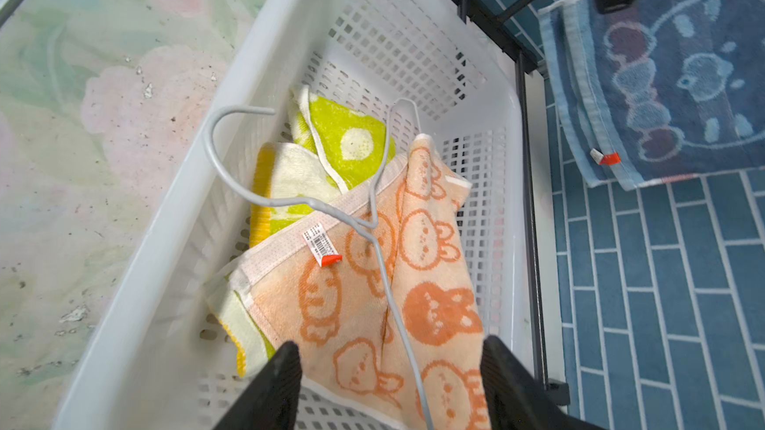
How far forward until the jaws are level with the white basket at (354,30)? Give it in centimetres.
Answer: About 26.7 cm.
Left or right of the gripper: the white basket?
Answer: Left.
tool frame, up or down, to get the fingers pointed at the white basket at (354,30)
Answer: Up.
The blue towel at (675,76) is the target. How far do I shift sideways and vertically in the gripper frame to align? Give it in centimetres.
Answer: Right by 30.9 cm and up by 4.2 cm.
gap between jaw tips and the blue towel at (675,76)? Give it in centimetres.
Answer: About 41.2 cm.
